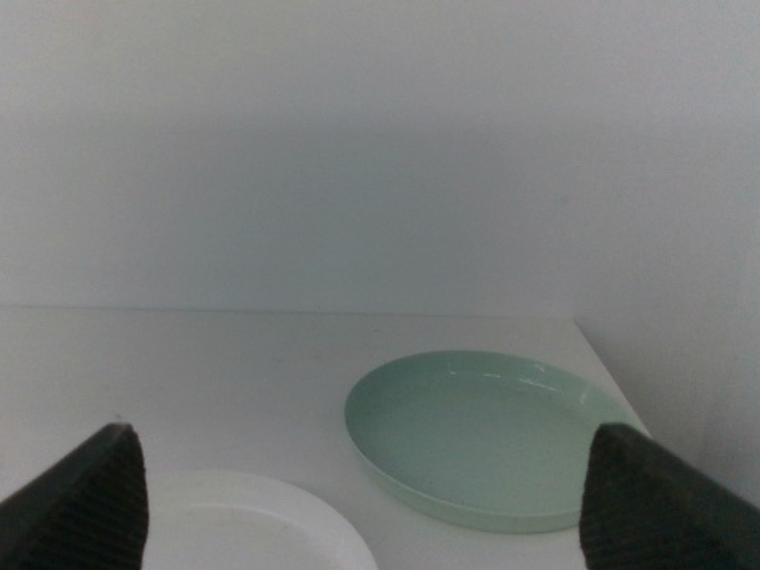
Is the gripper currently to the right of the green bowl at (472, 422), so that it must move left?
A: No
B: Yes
A
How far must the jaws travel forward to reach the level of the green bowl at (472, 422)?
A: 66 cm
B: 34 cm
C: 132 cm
B
